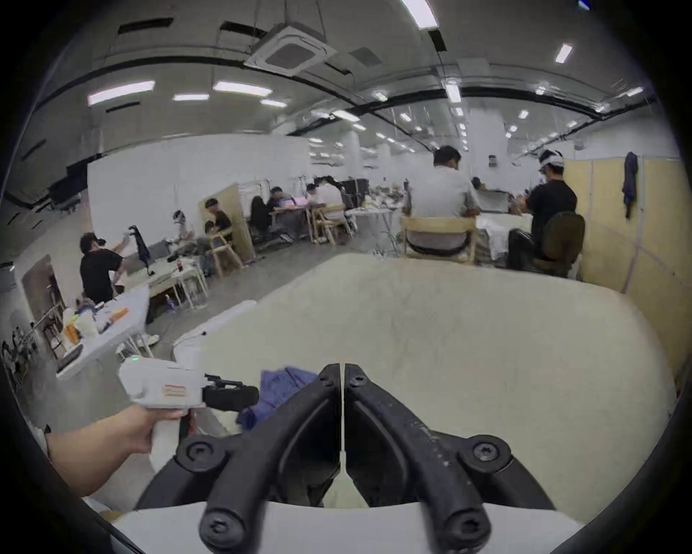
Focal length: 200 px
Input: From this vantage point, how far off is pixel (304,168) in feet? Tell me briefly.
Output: Somewhere near 19.1ft.
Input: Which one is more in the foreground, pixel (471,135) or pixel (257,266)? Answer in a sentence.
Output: Pretty sure it's pixel (257,266).
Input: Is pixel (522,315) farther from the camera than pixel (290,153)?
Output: No
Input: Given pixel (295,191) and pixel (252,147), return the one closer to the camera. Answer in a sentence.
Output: Pixel (252,147) is nearer.
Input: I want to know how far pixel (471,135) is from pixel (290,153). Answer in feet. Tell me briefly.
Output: Close to 18.1ft.
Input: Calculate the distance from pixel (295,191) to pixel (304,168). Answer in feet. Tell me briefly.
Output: Looks like 3.1ft.
